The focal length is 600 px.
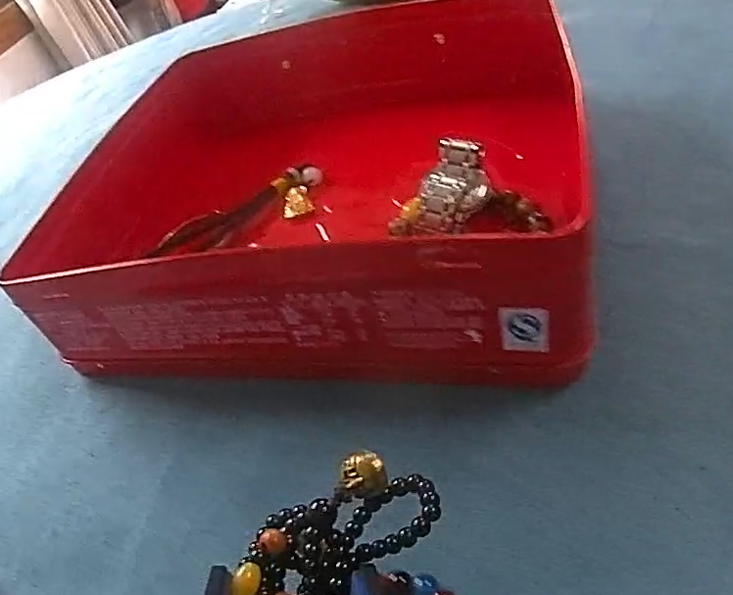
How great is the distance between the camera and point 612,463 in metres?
0.182

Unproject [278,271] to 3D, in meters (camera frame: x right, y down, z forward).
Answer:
(-0.028, -0.009, 0.197)

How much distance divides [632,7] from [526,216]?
0.318 meters

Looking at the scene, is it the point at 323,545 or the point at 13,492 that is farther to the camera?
the point at 13,492

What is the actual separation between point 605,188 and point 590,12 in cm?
25.3

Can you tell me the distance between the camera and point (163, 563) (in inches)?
7.66

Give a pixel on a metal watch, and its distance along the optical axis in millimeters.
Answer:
(454,193), 257 millimeters

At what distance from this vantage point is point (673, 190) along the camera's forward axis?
0.267m

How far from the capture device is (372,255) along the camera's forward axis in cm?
18.4

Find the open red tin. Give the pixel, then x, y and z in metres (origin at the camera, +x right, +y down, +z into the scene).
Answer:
(292, 330), at (-0.027, 0.012, 0.217)

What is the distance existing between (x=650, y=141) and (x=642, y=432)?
7.19 inches

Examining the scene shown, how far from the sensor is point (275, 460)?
0.707 feet

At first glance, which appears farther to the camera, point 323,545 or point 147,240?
point 147,240

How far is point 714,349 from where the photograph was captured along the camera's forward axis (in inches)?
7.95

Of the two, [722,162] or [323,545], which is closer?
[323,545]

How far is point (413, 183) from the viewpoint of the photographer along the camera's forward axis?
318 mm

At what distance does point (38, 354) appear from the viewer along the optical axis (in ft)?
0.996

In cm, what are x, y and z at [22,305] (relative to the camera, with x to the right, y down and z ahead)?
(-15.5, -0.3, 24.3)

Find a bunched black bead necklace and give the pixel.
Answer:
(341, 531)

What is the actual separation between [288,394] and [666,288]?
6.36 inches
